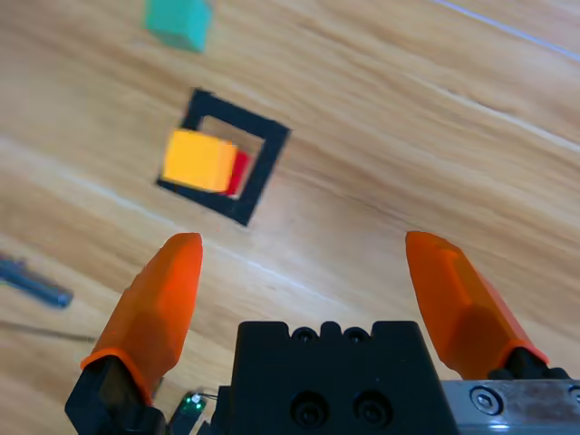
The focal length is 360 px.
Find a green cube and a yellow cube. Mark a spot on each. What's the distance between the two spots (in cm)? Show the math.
Green cube: pixel (178, 22), depth ≈ 29.9 cm
Yellow cube: pixel (200, 159), depth ≈ 26.4 cm
Gap in the image plane ≈ 12.7 cm
Depth gap = 29.9 − 26.4 = 3.5 cm
Total distance = √(gap in the image plane² + depth gap²) = √(12.7² + 3.5²) = 13.2 cm
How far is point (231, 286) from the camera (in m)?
0.351
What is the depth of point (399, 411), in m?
0.064
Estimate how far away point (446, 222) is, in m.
0.325
